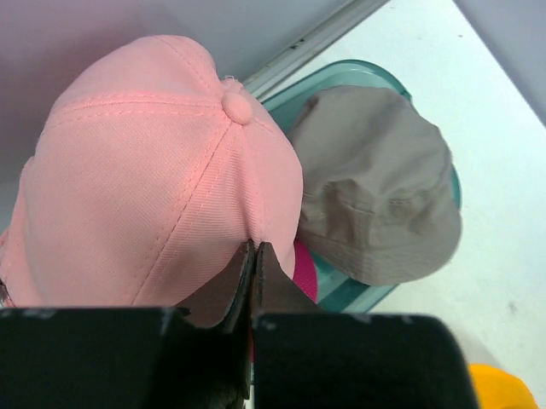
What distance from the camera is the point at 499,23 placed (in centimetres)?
51.1

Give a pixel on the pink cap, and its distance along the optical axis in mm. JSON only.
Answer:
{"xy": [145, 170], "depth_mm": 122}

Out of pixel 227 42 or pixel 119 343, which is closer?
pixel 119 343

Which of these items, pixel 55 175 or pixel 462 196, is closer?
pixel 55 175

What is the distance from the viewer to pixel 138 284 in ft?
0.408

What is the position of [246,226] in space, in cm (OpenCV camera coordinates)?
(-1.0, 0.7, 13.6)

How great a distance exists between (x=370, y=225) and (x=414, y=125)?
0.320 feet

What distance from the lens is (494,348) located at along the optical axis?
1.626ft

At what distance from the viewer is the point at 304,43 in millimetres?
487

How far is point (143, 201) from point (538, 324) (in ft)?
2.089

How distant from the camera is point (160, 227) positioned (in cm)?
12.2

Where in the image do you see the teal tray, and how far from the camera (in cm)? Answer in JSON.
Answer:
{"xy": [350, 72], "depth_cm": 38.8}

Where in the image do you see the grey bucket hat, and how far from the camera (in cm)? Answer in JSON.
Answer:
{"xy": [375, 196], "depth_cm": 28.1}

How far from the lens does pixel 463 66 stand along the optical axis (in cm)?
52.5

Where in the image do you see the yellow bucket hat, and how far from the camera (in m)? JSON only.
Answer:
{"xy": [503, 388], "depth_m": 0.358}

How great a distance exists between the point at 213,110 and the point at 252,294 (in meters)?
0.076

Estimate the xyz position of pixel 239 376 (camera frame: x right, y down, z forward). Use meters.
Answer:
(-0.006, 0.032, 0.064)

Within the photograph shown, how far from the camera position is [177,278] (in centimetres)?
12.7

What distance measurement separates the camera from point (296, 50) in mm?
486

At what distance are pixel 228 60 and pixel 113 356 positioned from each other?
0.390 meters

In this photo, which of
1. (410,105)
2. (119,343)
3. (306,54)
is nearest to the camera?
(119,343)
